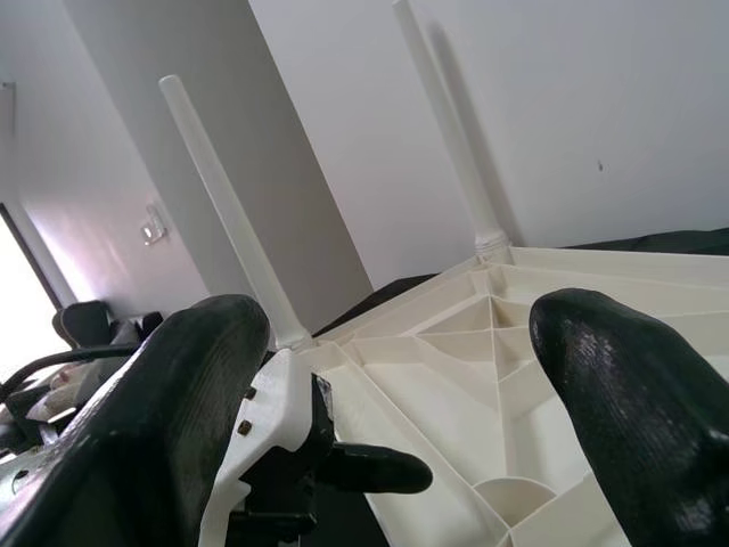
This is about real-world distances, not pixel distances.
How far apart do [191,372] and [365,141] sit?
79.8 centimetres

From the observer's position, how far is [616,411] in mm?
72

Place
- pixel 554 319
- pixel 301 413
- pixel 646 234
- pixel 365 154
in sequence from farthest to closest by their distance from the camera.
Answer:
pixel 365 154 → pixel 646 234 → pixel 301 413 → pixel 554 319

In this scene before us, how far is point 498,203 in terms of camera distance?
2.279 ft

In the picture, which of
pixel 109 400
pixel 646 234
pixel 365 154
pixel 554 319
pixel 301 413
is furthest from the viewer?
pixel 365 154

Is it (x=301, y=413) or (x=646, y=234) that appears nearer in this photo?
(x=301, y=413)

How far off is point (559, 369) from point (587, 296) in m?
0.015

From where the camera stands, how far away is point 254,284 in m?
0.618

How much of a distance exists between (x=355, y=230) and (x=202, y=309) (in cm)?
85.1

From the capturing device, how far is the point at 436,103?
66.4 cm

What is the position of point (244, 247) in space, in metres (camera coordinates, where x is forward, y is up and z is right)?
(0.619, 0.025, -0.162)

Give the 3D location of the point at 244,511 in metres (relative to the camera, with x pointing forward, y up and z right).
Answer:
(0.177, -0.095, -0.047)

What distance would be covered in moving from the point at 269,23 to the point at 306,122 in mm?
194

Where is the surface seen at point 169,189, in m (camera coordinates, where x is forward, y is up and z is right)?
(1.142, 0.191, -0.486)

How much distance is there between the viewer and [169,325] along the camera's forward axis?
0.076 meters

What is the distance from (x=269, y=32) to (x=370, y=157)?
318 millimetres

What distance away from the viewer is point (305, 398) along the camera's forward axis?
187 mm

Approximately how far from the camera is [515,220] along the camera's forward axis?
68.4 cm

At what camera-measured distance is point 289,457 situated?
0.178m

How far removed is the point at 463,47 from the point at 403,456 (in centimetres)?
57.9

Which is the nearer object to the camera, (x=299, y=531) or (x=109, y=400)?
(x=109, y=400)

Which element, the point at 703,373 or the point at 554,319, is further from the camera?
the point at 554,319

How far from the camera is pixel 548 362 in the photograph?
0.311 ft
